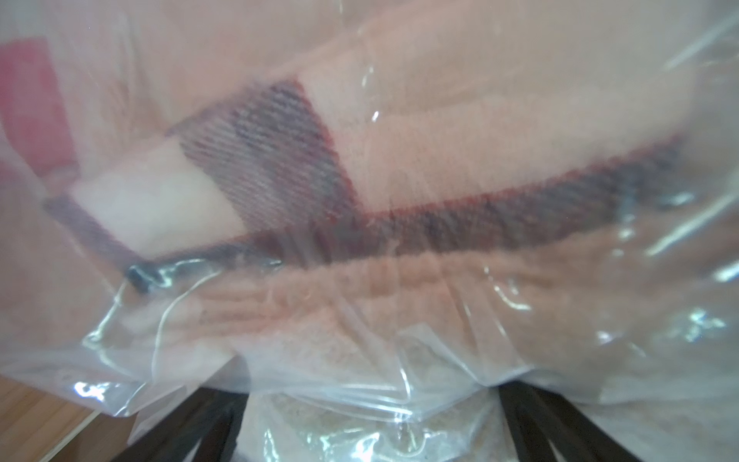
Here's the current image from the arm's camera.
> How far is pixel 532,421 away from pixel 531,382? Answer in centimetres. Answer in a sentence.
Pixel 532,421 and pixel 531,382 sit about 1.0 cm from each other.
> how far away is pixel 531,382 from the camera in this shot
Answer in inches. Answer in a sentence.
The range from the camera to pixel 531,382 is 3.0 in.
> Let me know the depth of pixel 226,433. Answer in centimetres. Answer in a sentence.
Pixel 226,433 has a depth from the camera of 8.3 cm.
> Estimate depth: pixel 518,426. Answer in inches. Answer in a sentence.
Pixel 518,426 lies at roughly 3.3 in from the camera.
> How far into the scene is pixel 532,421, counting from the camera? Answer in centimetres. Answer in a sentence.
Relative to the camera, pixel 532,421 sits at a depth of 7.6 cm.
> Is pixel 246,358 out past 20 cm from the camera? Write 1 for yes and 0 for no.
0
